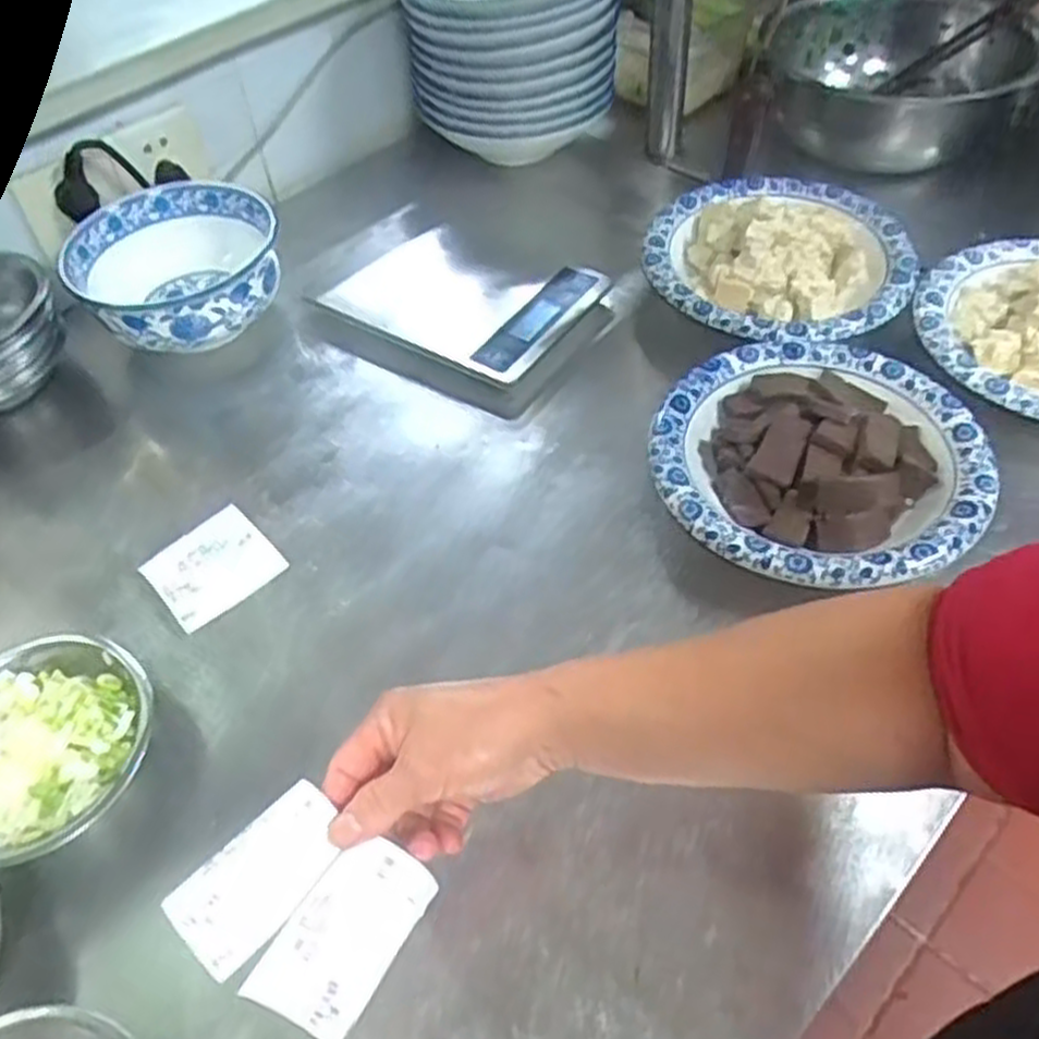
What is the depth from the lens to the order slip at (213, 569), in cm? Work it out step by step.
Edge pixels: (163, 603), (263, 533)
True size parallel to the image plane ≈ 8.2 cm
Size in the image = √((263 − 163)² + (603 − 533)²) = 122 px
Focal length ≈ 870 px
Depth = focal length × true size ÷ size in the image = 870 × 8.2 ÷ 122 = 58.5 cm
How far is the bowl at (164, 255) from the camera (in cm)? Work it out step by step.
Edge pixels: (57, 269), (280, 270)
True size parallel to the image plane ≈ 19.0 cm
Size in the image = √((280 − 57)² + (270 − 269)²) = 223 px
Depth = focal length × true size ÷ size in the image = 870 × 19.0 ÷ 223 = 74.1 cm
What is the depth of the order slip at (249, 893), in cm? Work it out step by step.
Edge pixels: (185, 944), (335, 810)
True size parallel to the image plane ≈ 8.8 cm
Size in the image = √((335 − 185)² + (944 − 810)²) = 201 px
Depth = focal length × true size ÷ size in the image = 870 × 8.8 ÷ 201 = 38.1 cm
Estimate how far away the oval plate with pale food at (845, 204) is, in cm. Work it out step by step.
Edge pixels: (640, 260), (919, 260)
True size parallel to the image plane ≈ 23.1 cm
Size in the image = 919 − 640 = 279 px
Depth = focal length × true size ÷ size in the image = 870 × 23.1 ÷ 279 = 72.0 cm
